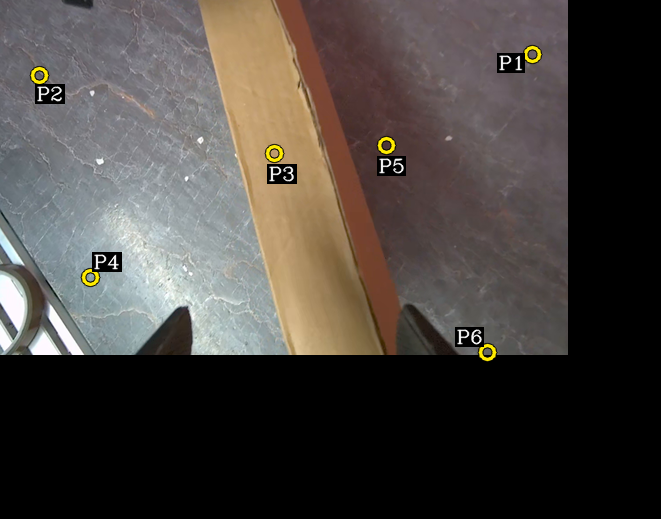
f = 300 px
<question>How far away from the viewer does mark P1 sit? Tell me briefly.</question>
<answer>About 13.7 in from the camera.</answer>
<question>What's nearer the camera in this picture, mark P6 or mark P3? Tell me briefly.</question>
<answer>Mark P3.</answer>
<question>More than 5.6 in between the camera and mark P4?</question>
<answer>Yes</answer>
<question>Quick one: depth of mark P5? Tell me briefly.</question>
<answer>About 13.4 in from the camera.</answer>
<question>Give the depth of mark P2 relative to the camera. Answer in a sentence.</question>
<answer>I'd estimate 14.2 in.</answer>
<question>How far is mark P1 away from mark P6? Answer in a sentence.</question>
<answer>I'd say 12.6 in.</answer>
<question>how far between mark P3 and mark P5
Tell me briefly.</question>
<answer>Looks like 8.0 in.</answer>
